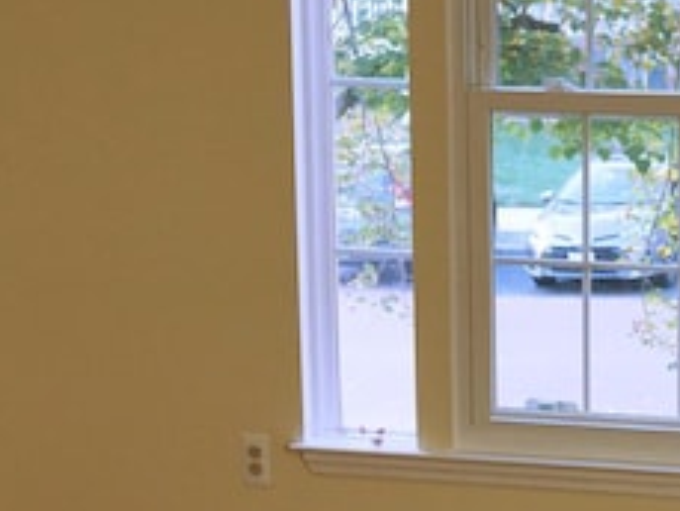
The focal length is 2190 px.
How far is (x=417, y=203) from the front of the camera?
15.7 ft

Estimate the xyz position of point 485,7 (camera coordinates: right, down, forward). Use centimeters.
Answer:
(31, -53, 469)

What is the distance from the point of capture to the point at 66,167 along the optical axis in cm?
505

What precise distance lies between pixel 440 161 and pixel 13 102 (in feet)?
3.33

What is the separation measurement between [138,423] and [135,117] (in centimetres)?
71

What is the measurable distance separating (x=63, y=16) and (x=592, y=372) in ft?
4.65

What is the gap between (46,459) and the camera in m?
5.20

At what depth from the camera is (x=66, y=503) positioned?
5.20 m

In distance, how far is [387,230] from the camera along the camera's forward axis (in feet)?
16.1

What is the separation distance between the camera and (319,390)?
5.00m

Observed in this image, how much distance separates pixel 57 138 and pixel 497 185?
3.36 ft

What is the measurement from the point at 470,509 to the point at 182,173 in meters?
0.99

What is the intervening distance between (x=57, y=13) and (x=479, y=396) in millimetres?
1268

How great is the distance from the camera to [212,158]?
492 centimetres

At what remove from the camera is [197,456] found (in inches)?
199

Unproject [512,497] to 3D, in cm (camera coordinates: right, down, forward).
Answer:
(38, 53, 481)

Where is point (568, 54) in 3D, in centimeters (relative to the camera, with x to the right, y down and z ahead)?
(48, -42, 464)

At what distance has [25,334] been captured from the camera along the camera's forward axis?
5.16m
